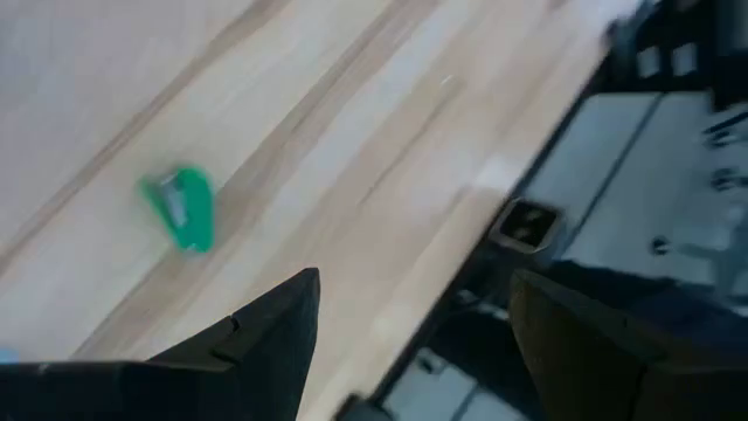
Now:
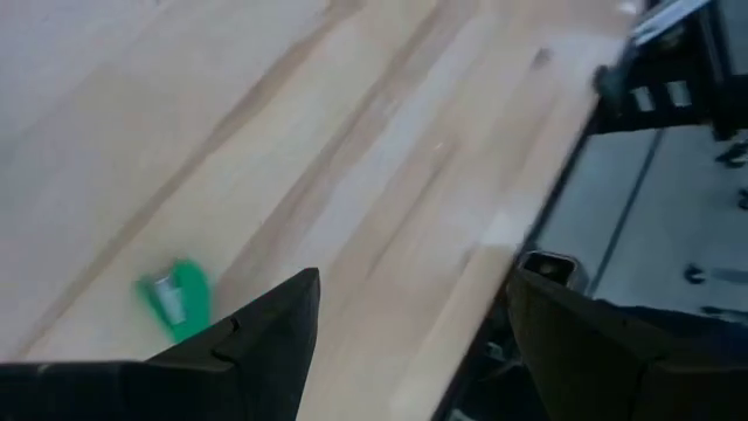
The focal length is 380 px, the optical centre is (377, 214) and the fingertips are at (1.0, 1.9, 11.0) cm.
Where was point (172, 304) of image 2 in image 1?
[175, 207]
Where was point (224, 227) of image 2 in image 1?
[228, 137]
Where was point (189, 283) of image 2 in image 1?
[192, 188]
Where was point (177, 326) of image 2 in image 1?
[179, 230]
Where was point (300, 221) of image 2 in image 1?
[303, 142]
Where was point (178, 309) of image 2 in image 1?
[181, 212]
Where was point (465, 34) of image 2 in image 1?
out of view
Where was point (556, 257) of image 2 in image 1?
[541, 208]
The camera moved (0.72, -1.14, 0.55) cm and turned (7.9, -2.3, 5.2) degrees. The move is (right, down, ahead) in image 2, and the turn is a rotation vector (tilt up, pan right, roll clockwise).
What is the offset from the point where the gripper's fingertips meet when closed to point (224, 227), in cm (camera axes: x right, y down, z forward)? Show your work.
In image 1: (228, 137)
Lens distortion: small
Without the rotation = (228, 137) rotated by (-7.9, 2.3, -5.2) degrees = (244, 204)
Shift in y = 204 - 227 = -23 px
Pixels from centre = 204 - 214 = -10 px
Depth = (focal length * move down - pixels from centre * move ahead) / shift = (380 * (-1.14) - (-10) * 0.55) / (-23) = (-433.2 - (-5.5)) / (-23) = -427.7 / (-23) = 18.6 cm
Right of the camera = (x - centre x) * depth / focal length = (224 - 377) * 18.6 / 380 = -7.5 cm
Down from the camera = (y - centre y) * depth / focal length = (227 - 214) * 18.6 / 380 = 0.6 cm
Offset = (right, down, depth) - fingertips = (-7.5, 0.6, 18.6) - (1.0, 1.9, 11.0) = (-8.5, -1.3, 7.6) cm
Is that point where the fingertips would close? no
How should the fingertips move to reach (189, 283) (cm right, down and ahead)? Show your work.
In image 1: (192, 188)
Lens distortion: small
Without the rotation = (192, 188) rotated by (-7.9, 2.3, -5.2) degrees = (211, 256)
Shift in y = 256 - 283 = -27 px
Pixels from centre = 256 - 214 = 42 px
Depth = (focal length * move down - pixels from centre * move ahead) / shift = (380 * (-1.14) - 42 * 0.55) / (-27) = (-433.2 - 23.1) / (-27) = -456.3 / (-27) = 16.9 cm
Right of the camera = (x - centre x) * depth / focal length = (189 - 377) * 16.9 / 380 = -8.4 cm
Down from the camera = (y - centre y) * depth / focal length = (283 - 214) * 16.9 / 380 = 3.1 cm
Offset = (right, down, depth) - fingertips = (-8.4, 3.1, 16.9) - (1.0, 1.9, 11.0) = (-9.4, 1.2, 5.9) cm
Is that point where the fingertips would close? no
